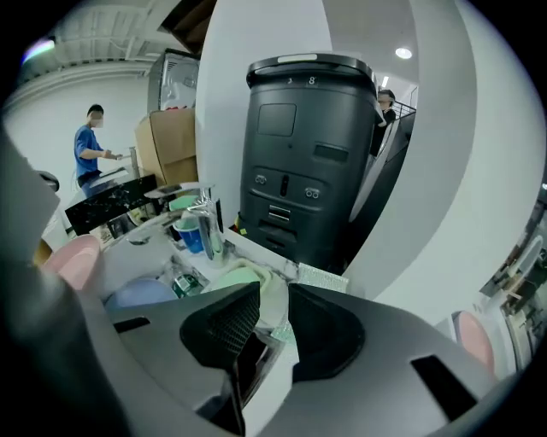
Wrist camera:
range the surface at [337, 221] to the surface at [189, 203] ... 52.1 centimeters
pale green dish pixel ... [237, 279]
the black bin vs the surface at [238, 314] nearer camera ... The surface at [238, 314]
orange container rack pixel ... Orange container rack not found
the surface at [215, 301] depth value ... 6.4 centimeters
